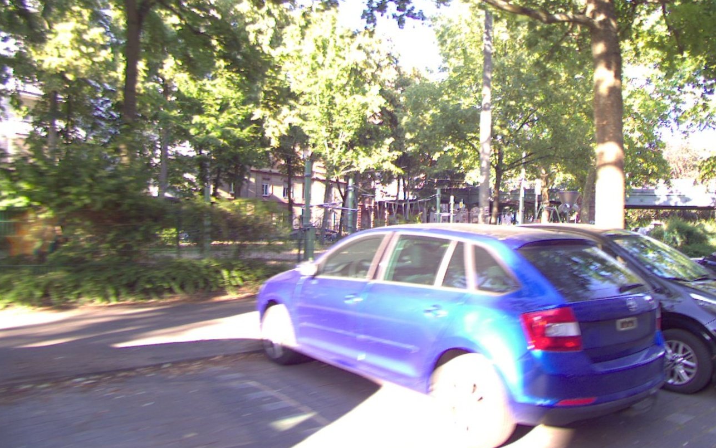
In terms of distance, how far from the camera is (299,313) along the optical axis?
214 inches

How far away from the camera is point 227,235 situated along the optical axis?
10.0 metres

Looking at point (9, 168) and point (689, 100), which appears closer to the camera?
point (9, 168)

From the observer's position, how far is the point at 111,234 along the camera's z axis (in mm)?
9271

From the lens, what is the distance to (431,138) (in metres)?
20.9

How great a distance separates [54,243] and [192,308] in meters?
2.92

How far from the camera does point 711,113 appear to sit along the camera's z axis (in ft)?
108

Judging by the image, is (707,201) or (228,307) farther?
(707,201)

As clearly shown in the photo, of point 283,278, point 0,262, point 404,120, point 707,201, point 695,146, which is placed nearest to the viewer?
point 283,278

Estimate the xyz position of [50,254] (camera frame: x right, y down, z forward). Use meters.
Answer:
(-4.64, 0.45, 8.74)

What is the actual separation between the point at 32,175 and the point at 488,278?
24.8 ft

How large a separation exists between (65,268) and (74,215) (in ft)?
2.58

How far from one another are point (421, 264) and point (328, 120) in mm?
25623

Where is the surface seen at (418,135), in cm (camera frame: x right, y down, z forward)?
(265, -365, 2363)

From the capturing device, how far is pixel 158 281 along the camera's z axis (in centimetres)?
919

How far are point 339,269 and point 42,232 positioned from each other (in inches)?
244

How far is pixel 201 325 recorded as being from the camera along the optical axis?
6978 mm

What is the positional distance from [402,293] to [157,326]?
12.9ft

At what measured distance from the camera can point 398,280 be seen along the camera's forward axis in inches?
170

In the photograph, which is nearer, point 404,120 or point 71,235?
point 71,235

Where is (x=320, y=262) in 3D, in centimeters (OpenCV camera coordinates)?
(-33, 35, 518)

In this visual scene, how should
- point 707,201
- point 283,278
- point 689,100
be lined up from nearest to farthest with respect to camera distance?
point 283,278
point 689,100
point 707,201

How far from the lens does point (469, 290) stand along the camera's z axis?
374cm
